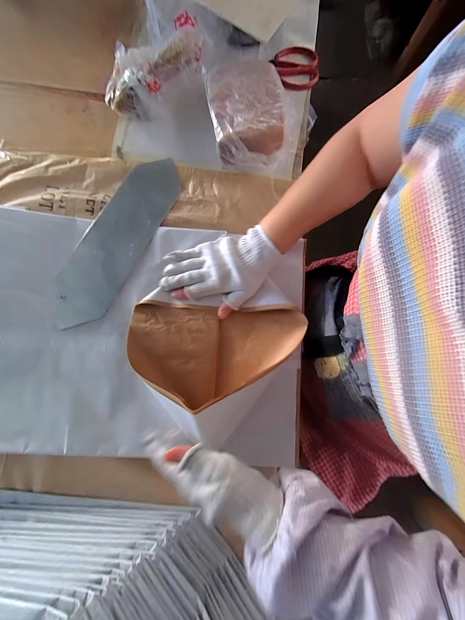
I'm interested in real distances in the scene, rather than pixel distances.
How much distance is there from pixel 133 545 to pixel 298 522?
21.2cm

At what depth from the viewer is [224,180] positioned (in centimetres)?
40.3

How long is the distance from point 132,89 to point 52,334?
1.414ft

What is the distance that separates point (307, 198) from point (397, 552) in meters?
0.407

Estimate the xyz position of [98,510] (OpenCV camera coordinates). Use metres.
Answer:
(-0.188, 0.279, 0.306)

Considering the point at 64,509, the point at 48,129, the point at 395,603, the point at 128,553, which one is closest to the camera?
the point at 395,603

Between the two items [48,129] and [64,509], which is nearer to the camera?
[64,509]

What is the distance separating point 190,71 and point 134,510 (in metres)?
0.726

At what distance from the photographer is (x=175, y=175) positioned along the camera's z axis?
40.6cm

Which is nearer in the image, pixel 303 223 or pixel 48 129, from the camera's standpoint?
pixel 303 223

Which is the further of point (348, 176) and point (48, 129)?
point (48, 129)

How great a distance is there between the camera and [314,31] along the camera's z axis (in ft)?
1.527

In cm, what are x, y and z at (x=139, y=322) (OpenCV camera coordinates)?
(-14.6, 1.9, 34.3)

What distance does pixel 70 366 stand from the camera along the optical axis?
13.15 inches

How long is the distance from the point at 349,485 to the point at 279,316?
0.304m

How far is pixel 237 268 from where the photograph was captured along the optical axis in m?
0.323

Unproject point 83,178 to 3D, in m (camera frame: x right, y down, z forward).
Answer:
(-0.275, -0.242, 0.404)

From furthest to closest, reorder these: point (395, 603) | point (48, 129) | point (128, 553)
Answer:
point (48, 129)
point (128, 553)
point (395, 603)

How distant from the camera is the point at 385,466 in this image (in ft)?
1.152

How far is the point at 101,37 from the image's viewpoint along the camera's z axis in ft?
1.510

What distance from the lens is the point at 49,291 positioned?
345mm

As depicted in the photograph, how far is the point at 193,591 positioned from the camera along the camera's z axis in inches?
9.82

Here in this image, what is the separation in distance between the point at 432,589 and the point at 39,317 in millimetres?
538
